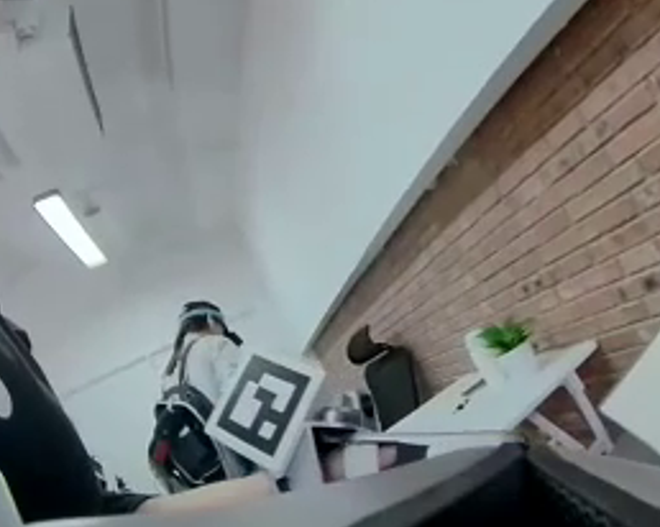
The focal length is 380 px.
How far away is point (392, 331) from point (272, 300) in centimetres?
243.0

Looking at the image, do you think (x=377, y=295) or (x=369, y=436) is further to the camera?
(x=377, y=295)

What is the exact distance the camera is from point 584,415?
78.9cm

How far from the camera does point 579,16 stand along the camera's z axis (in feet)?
1.967

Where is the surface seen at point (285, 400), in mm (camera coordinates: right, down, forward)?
(-29, 78, 236)

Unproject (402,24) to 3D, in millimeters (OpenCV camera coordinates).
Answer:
(145, -640, 964)

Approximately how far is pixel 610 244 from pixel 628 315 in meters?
0.191

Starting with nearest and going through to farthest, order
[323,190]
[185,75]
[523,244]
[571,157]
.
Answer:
[571,157], [523,244], [323,190], [185,75]

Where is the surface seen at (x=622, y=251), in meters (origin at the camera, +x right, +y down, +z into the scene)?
(0.628, -0.027, 0.686)

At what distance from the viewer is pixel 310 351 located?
159.66 inches

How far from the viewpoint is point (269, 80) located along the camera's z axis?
214.6 cm

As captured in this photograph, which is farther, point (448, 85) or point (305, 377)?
point (448, 85)

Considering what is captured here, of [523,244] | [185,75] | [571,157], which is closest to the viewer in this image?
[571,157]

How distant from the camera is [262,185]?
9.800 ft

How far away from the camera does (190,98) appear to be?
9.322ft

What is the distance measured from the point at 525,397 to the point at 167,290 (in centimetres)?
403.5

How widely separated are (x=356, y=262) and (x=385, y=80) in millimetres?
871

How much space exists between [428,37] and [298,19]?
92.4cm

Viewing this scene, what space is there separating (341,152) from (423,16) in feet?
2.411

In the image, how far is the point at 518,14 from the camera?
61.9cm

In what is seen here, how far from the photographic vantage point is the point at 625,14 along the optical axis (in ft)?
1.661

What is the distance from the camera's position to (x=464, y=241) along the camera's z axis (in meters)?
1.236

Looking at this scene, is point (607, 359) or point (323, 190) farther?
point (323, 190)
